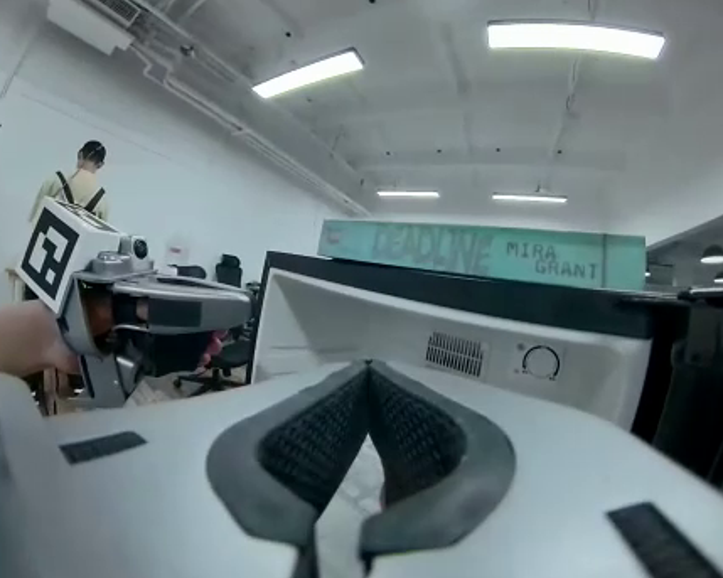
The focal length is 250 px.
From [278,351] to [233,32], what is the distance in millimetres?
3486

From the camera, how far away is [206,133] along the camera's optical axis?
2584 millimetres

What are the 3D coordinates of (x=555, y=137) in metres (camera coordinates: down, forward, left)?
(-2.008, 2.589, -2.748)

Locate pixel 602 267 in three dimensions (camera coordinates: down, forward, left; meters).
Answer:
(-0.006, 0.111, -0.136)

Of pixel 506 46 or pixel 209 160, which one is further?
pixel 209 160

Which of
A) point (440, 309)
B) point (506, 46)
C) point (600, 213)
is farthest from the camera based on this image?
point (600, 213)

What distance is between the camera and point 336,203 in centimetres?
485.8

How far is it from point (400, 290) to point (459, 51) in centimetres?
300.4

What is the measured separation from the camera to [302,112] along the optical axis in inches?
131.91

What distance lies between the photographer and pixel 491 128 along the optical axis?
9.411ft

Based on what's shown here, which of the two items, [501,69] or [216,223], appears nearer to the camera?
[501,69]

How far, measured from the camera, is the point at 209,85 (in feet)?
6.645

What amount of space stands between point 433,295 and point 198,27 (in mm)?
3718

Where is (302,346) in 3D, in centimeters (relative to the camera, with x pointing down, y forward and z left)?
(8.8, 39.0, 8.9)

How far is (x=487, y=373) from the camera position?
32.2 centimetres

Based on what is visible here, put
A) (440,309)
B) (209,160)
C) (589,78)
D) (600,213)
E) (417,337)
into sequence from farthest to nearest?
(600,213)
(209,160)
(589,78)
(417,337)
(440,309)

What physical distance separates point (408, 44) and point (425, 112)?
45.13 inches

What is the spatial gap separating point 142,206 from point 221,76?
1.681 m

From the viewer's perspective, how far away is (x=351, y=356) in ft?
1.516

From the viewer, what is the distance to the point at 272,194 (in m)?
3.659

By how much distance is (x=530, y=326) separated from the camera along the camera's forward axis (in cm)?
12.3

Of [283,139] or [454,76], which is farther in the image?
[283,139]

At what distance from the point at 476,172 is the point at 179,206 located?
4746 millimetres
